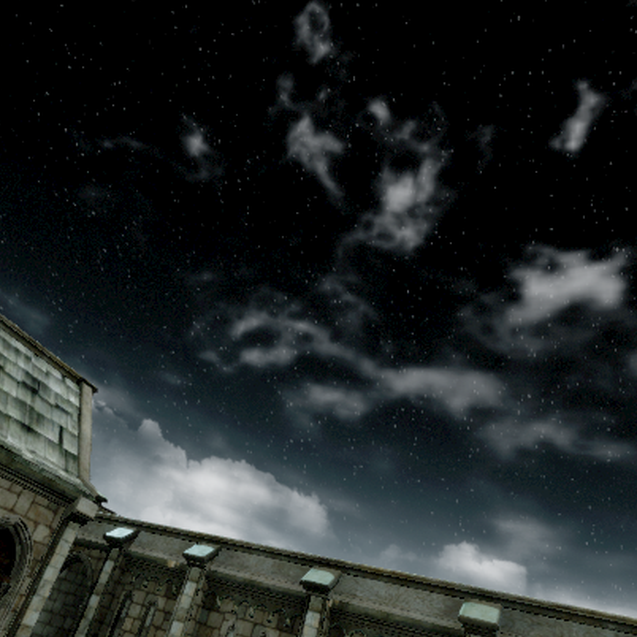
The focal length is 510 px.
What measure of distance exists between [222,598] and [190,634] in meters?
1.20

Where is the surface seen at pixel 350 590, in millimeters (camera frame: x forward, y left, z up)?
(12043, -748, -6743)

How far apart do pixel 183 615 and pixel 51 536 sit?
4.24 meters

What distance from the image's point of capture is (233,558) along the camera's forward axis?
44.5 ft

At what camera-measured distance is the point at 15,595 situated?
10000 millimetres

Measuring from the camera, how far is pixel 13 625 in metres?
9.92

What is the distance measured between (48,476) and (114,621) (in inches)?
241

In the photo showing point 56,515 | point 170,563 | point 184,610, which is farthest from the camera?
point 170,563

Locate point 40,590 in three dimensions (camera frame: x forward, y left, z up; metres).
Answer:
(10.43, 6.27, -6.15)

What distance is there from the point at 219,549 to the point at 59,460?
5.09 m

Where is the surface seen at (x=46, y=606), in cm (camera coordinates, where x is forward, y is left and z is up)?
(1550, 912, -969)

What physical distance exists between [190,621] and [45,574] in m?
4.14

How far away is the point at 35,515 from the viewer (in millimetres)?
10643

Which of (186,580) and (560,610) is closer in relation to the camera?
(560,610)

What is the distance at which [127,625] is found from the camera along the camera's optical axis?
1344cm

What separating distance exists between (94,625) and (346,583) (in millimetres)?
7565

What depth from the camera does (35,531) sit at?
10.6 metres

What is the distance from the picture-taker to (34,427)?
11656mm

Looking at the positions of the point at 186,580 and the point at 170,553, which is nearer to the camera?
the point at 186,580

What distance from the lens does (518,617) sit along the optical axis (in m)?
10.6

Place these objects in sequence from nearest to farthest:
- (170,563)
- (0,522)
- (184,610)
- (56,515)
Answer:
1. (0,522)
2. (56,515)
3. (184,610)
4. (170,563)

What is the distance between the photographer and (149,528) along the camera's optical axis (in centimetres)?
1503

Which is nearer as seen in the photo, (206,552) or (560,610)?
(560,610)
